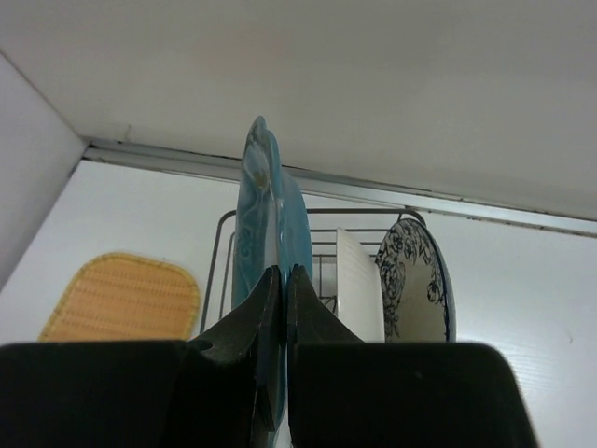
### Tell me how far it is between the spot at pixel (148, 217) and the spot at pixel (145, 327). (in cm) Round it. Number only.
18

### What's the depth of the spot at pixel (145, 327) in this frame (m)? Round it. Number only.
0.49

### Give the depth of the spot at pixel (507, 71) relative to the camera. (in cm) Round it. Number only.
39

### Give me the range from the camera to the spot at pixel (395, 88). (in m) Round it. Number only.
0.44

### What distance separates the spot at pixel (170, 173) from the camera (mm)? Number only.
628

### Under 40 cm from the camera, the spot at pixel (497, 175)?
No.

